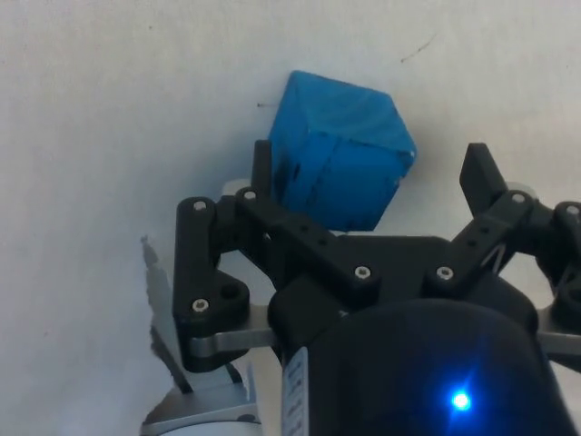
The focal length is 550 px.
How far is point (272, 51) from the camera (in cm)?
24.1
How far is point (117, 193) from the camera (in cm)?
28.4
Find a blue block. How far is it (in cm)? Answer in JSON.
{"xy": [343, 147], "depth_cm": 21.9}
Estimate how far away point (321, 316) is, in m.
0.135
